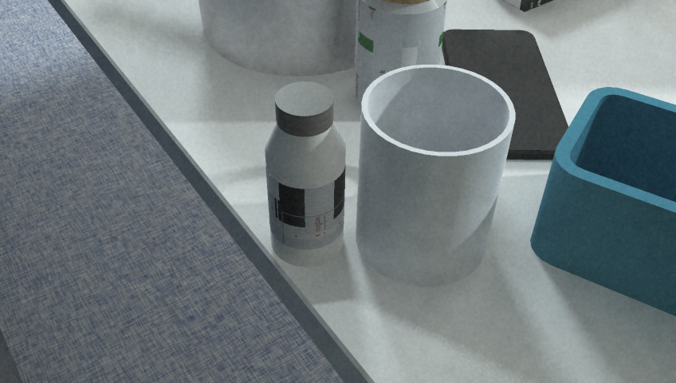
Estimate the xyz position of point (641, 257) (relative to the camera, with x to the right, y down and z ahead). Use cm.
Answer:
(16.3, 3.5, 39.4)

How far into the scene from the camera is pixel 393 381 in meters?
0.372

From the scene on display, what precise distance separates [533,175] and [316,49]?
189mm

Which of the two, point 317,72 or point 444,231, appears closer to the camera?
point 444,231

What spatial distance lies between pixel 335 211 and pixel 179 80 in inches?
8.70

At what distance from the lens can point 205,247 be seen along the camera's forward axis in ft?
5.043

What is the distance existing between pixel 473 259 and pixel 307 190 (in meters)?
0.106

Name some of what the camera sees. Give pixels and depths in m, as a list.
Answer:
- mug (429, 191): 0.368 m

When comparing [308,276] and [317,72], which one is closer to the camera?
[308,276]

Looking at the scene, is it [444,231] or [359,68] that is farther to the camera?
[359,68]

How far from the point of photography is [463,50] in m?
0.587

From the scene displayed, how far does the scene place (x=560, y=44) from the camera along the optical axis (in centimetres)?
61.2

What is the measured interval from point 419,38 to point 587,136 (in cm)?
12.5

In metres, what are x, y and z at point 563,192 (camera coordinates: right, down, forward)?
(0.122, 0.001, 0.397)

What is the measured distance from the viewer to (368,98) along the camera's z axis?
38.8 centimetres

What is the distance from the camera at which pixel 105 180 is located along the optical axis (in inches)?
66.34

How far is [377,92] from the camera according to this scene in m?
0.400

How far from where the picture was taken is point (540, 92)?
545 mm
